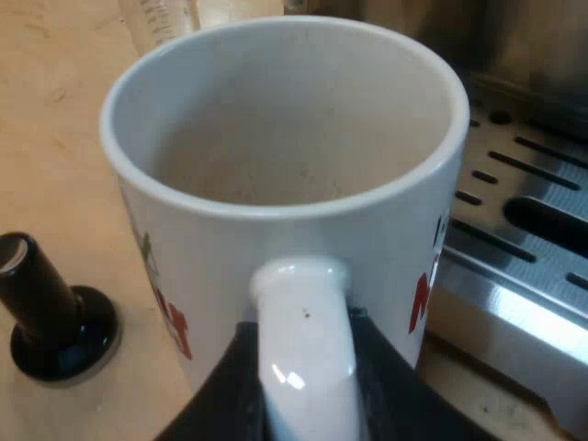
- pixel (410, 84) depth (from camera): 14.9 cm
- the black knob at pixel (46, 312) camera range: 25.2 cm
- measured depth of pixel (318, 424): 8.4 cm
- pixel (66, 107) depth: 41.6 cm
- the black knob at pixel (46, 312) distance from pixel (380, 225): 19.7 cm
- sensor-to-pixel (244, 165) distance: 17.7 cm
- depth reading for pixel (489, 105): 29.2 cm
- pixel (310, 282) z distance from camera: 10.4 cm
